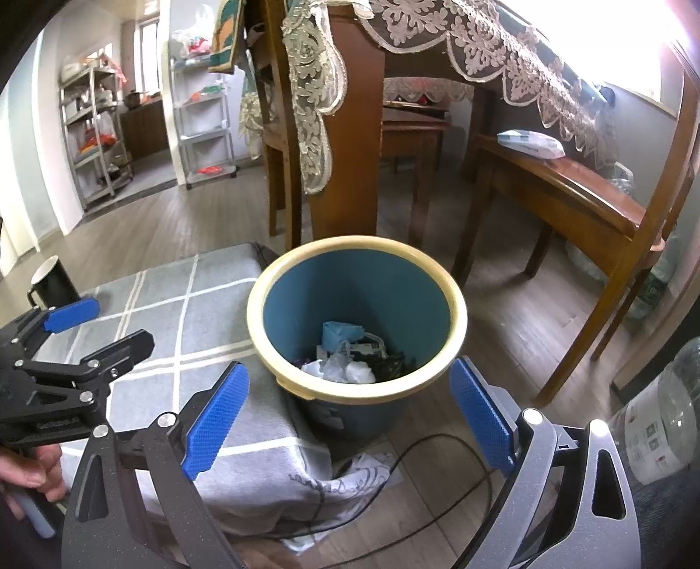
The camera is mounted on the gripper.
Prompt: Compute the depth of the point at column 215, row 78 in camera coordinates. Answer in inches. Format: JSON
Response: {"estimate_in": 43.5}

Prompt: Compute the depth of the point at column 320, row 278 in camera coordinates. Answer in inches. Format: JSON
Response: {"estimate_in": 16.6}

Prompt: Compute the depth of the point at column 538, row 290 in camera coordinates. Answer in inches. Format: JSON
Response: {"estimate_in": 28.4}

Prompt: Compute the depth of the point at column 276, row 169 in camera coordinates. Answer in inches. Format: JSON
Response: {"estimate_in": 31.4}

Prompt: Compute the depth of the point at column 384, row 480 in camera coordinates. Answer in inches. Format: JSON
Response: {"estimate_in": 12.1}

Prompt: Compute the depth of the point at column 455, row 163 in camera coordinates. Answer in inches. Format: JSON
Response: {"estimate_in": 65.2}

